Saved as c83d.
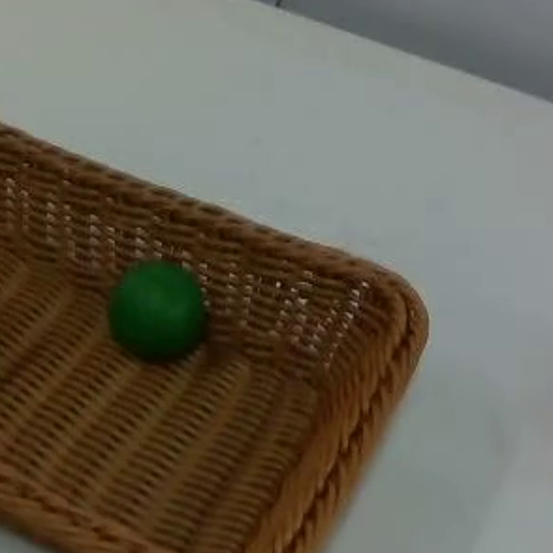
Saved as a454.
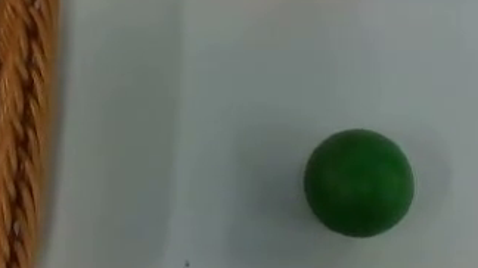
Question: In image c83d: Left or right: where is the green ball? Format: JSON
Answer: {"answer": "left"}

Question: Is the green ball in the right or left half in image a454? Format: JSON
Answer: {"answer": "right"}

